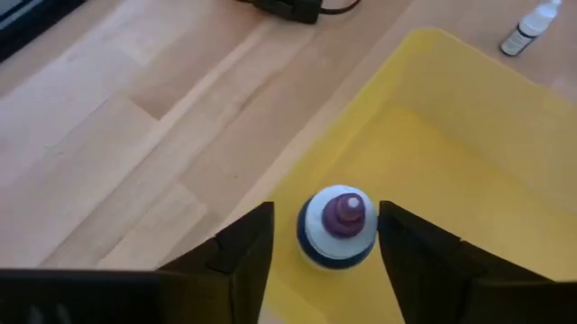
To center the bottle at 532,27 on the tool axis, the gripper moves 0.180 m right and 0.080 m up.
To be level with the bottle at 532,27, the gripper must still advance 0.156 m.
